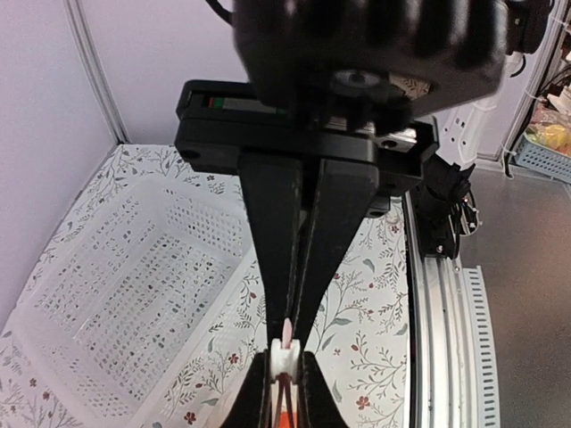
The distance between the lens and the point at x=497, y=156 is 627 millimeters.
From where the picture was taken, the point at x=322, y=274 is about 99 millimeters away.
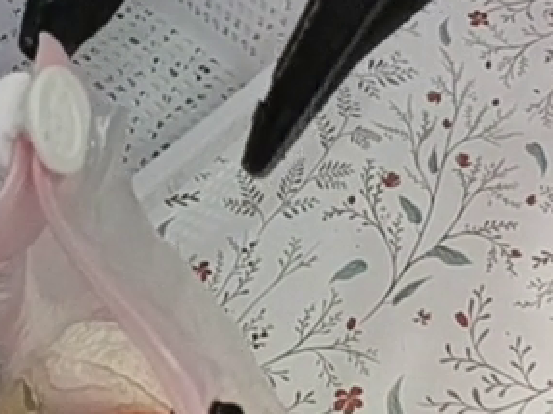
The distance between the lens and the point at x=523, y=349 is 394 millimeters.
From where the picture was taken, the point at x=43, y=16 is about 103 millimeters away.
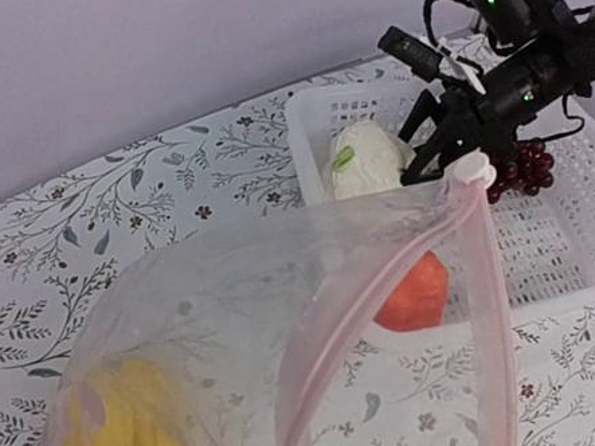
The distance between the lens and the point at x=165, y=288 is 401 millimeters.
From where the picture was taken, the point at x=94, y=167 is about 491 millimeters away.
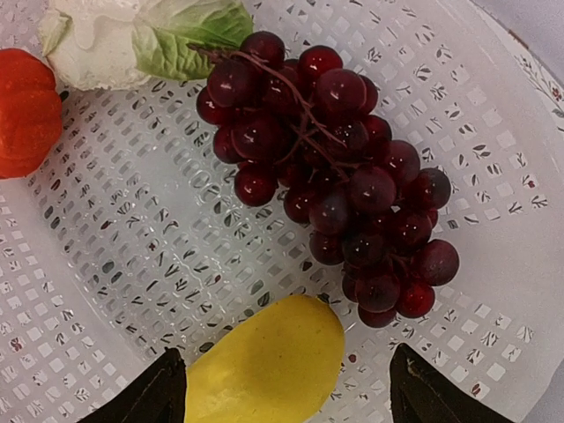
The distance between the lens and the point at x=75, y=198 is 165 millimeters.
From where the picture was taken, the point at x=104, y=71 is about 124 millimeters away.
